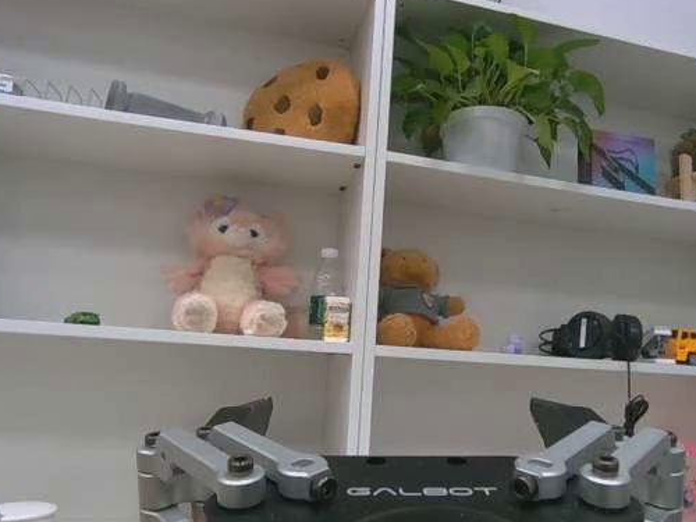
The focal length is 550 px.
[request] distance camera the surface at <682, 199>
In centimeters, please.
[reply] About 122.1 centimeters.
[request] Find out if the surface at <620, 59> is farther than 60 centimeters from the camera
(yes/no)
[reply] Yes.
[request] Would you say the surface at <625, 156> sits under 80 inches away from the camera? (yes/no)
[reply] Yes.
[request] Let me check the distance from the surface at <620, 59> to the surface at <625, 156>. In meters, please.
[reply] About 0.214 meters.
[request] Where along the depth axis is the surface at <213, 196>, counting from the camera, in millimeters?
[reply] About 1142 millimeters.
